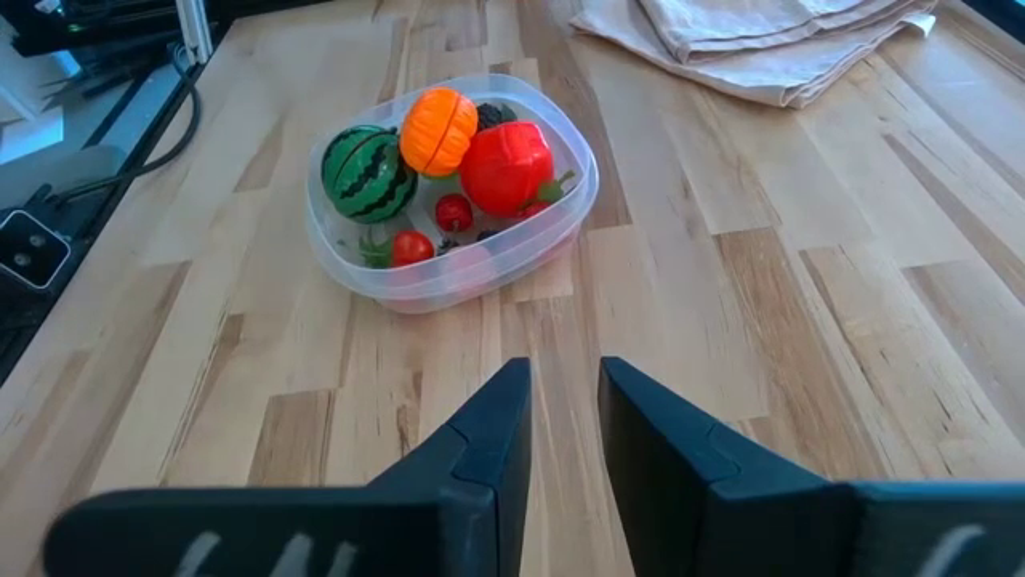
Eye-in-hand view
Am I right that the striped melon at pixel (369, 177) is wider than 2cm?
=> yes
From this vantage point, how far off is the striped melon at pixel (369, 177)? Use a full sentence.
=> Looking through the camera, the striped melon at pixel (369, 177) is about 300mm away.
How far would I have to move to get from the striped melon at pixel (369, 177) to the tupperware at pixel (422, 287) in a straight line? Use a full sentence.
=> Measured point to point, the striped melon at pixel (369, 177) and the tupperware at pixel (422, 287) are 82mm apart.
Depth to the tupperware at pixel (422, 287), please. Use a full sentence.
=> The tupperware at pixel (422, 287) sits 266mm from the camera.
